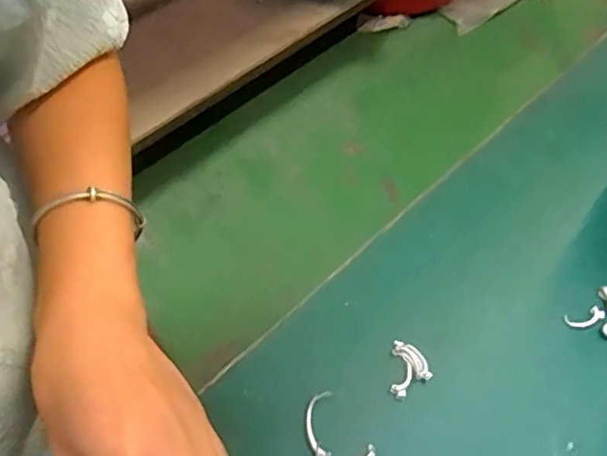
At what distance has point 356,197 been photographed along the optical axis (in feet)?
4.109

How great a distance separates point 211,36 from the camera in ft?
3.948

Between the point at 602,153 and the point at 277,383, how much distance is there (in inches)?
10.31

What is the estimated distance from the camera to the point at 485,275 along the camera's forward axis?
351 millimetres

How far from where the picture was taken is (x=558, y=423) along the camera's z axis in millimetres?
313

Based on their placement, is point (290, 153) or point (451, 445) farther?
point (290, 153)

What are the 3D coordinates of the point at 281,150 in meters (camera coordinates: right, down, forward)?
(-0.047, -0.167, 1.286)

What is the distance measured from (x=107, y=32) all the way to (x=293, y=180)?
0.916 meters

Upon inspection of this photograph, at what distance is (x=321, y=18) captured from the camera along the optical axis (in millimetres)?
1178

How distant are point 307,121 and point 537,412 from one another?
3.475 feet

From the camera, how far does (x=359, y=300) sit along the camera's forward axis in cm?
34.0

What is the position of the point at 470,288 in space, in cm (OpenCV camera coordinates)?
(9.6, 3.5, 34.7)

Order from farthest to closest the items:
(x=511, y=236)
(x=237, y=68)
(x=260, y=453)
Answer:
1. (x=237, y=68)
2. (x=511, y=236)
3. (x=260, y=453)

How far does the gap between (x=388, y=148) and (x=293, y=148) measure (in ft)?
0.673

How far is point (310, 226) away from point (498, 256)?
0.878 m

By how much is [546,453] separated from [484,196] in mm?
156

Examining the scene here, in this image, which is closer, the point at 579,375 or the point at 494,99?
the point at 579,375

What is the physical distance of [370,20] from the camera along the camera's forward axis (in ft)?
4.636

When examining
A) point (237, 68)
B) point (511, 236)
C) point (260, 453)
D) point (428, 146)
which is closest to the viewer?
point (260, 453)

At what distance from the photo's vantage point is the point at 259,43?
3.768 feet

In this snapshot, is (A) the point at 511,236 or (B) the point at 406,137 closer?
(A) the point at 511,236

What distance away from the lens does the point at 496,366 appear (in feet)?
1.069

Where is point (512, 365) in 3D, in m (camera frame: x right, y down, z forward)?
(0.114, 0.075, 0.327)
